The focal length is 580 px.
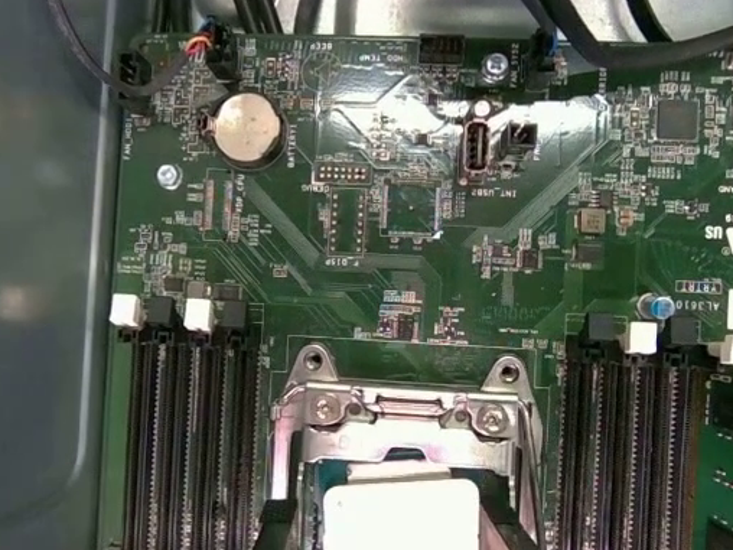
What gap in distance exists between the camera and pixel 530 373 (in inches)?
6.41

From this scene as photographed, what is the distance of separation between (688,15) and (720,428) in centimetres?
12.4

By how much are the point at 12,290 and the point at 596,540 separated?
0.16 metres

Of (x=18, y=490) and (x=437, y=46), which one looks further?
(x=437, y=46)

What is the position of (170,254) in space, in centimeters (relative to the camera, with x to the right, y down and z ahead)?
(-5.8, -0.6, 17.0)

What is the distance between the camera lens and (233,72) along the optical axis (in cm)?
16.8

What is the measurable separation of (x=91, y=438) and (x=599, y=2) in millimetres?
203

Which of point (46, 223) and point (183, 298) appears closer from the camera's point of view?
point (46, 223)

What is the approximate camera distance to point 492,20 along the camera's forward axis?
0.18m

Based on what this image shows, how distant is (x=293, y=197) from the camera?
16.9 centimetres

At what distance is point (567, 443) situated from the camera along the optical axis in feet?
0.52

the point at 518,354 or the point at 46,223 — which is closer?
the point at 46,223

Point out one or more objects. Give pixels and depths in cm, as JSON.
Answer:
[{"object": "cpu cover", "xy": [400, 412], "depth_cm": 15.8}]

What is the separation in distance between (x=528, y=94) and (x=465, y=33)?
3.2cm

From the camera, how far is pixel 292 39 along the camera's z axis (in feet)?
0.56

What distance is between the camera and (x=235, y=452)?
0.538 feet

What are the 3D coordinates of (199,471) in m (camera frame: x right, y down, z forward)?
(-0.049, 0.057, 0.164)

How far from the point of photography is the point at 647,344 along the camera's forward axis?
5.64 inches
